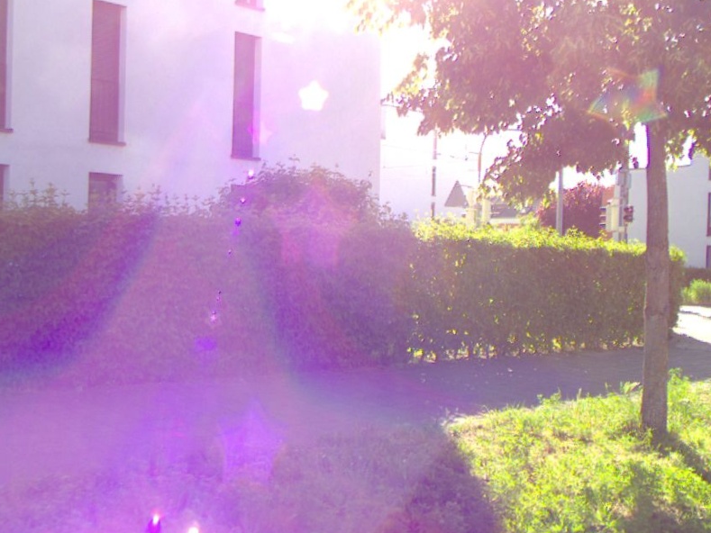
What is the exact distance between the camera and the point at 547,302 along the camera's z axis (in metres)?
12.7

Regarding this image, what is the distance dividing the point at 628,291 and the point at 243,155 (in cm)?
726

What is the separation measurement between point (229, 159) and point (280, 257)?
792cm

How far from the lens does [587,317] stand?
13284mm

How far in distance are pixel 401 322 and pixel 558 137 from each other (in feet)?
11.5

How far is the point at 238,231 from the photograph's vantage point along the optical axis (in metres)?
8.95

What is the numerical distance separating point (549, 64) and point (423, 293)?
466 cm

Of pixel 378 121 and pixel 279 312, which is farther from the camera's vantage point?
pixel 378 121

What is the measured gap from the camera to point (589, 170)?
806 centimetres

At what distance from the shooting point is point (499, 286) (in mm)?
11961

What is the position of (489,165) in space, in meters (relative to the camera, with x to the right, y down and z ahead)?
(1.14, -0.84, 8.01)

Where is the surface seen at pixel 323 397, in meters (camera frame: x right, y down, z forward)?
(-0.30, 1.13, 8.11)

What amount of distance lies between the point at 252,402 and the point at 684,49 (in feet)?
13.5

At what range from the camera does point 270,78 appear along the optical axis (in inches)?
693

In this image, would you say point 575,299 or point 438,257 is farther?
point 575,299

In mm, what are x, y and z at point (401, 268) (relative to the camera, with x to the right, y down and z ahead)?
(524, 22, 10756)

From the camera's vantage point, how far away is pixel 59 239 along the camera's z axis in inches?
300

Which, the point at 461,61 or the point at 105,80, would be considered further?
the point at 105,80

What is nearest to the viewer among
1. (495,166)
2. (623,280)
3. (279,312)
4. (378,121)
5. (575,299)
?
(495,166)

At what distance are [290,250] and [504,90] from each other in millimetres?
3471

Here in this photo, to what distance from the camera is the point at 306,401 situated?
7.81 meters

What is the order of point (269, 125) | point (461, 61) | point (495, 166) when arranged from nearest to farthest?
point (461, 61), point (495, 166), point (269, 125)

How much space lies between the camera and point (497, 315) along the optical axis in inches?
482
